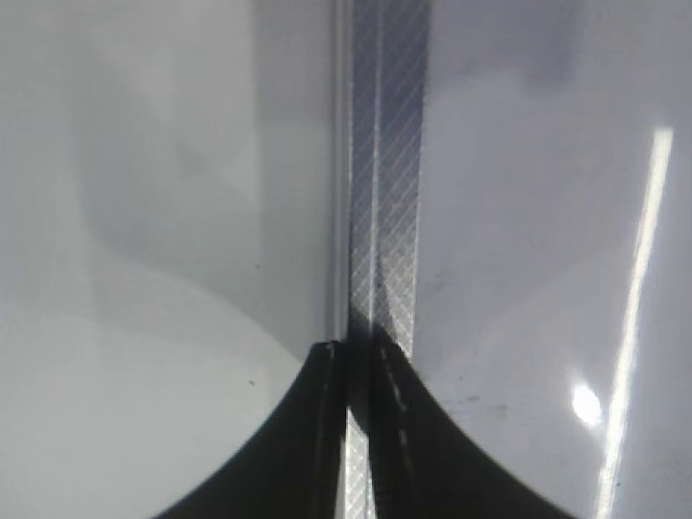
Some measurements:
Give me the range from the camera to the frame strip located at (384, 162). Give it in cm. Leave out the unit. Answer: 10.4
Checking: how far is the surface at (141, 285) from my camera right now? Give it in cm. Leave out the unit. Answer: 11.2
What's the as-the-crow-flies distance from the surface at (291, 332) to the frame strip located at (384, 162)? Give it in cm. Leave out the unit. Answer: 4.6
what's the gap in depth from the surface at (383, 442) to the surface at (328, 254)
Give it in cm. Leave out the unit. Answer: 2.5
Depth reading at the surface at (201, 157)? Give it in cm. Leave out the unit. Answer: 10.7
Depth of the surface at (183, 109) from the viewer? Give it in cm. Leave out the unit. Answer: 10.4
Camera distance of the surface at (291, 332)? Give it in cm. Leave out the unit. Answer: 12.3
